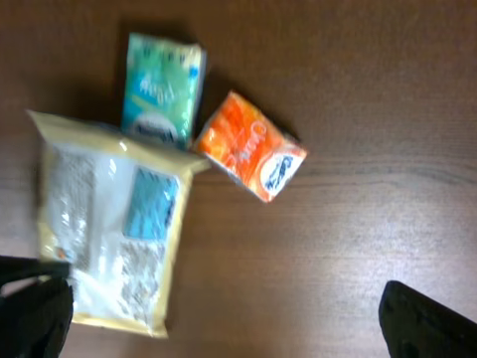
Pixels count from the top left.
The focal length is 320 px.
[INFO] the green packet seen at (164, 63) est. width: 5.5 cm
